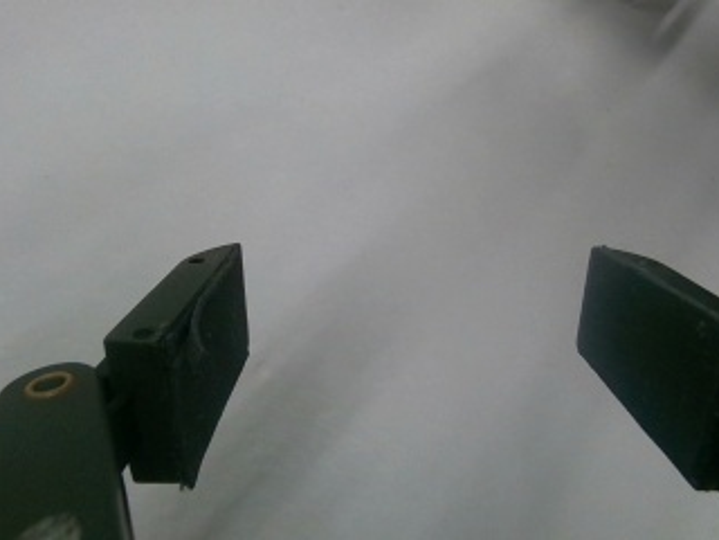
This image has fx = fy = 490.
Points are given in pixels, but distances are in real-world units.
Measure how far point column 439, row 473 and point column 367, row 435 are from each other. Round it.
Answer: 1 inch or so.
Is point column 367, row 435 further away from the camera than point column 675, row 385? Write 1 for yes and 0 for no.
Answer: 1
In terms of distance to the camera, which is greater: point column 457, row 253 or point column 387, row 55?
Answer: Farther: point column 387, row 55
